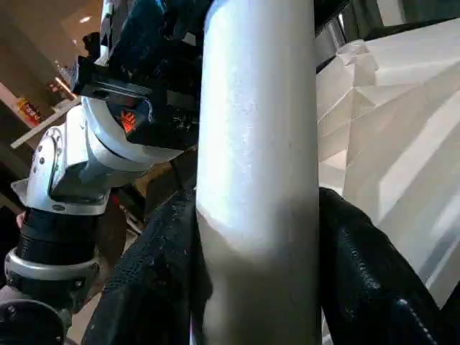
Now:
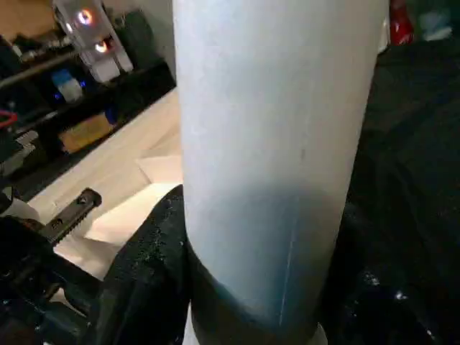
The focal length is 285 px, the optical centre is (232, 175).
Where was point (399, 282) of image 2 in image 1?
on the gripper
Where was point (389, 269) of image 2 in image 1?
on the gripper
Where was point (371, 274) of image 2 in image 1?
on the gripper
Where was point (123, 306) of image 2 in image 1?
on the gripper
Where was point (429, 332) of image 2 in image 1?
on the gripper
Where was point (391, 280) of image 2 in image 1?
on the gripper
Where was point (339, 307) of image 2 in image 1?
on the gripper
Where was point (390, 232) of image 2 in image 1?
out of view
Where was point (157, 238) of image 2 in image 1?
on the gripper
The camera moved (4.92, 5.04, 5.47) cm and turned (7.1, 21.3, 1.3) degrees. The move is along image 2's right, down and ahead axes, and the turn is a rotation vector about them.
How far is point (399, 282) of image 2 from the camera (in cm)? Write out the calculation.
Same point in image 1: it moves with the camera, so can't triangulate
Depth by eye ~ 6.0 cm
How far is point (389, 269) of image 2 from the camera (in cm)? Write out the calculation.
Same point in image 1: it moves with the camera, so can't triangulate
Depth by eye ~ 6.3 cm
